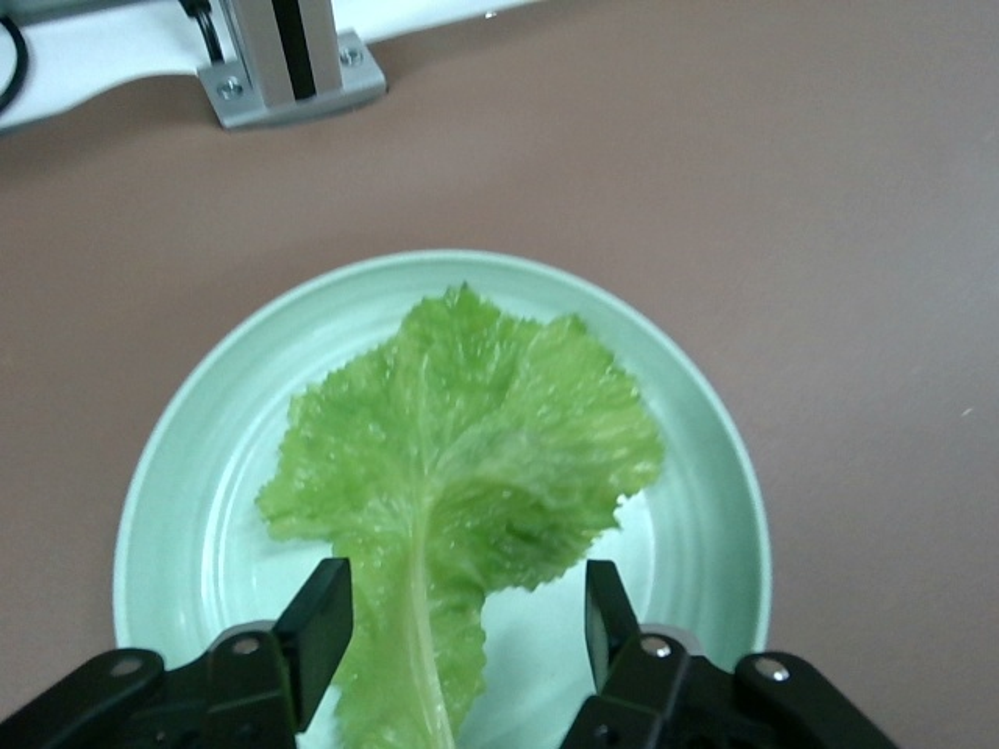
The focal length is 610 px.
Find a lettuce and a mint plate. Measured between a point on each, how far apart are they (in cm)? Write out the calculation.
Lettuce: at (462, 470), depth ≈ 19.3 cm
Mint plate: at (712, 470), depth ≈ 21.2 cm
Offset in the image plane ≈ 8.6 cm
Depth offset = 21.2 - 19.3 = 1.9 cm
Straight-line distance = √(offset in the image plane² + depth offset²) = √(8.6² + 1.9²) = 8.8 cm
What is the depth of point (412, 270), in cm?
22.6
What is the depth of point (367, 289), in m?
0.22
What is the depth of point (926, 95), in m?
0.34
